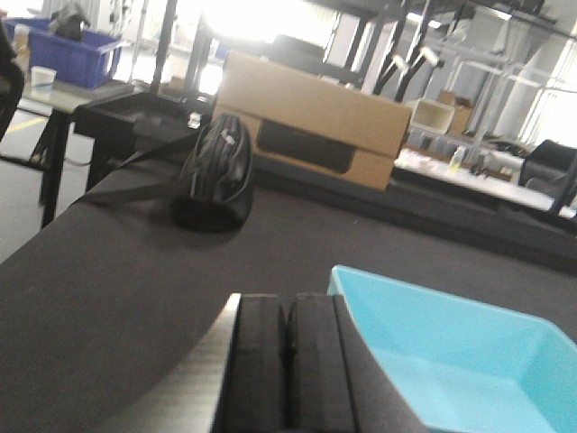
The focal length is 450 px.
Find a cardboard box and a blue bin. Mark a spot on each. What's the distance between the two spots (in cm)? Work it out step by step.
Cardboard box: at (339, 121), depth ≈ 105.8 cm
Blue bin: at (478, 367), depth ≈ 59.7 cm
Offset across the image ≈ 42.2 cm
Depth offset = 105.8 - 59.7 = 46.1 cm
Total distance = √(offset across the image² + depth offset²) = √(42.2² + 46.1²) = 62.5 cm
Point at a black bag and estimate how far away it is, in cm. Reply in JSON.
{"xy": [213, 188], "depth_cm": 70.8}
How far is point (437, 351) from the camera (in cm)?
58.7
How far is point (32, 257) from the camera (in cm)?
56.3
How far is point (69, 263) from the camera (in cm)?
56.9
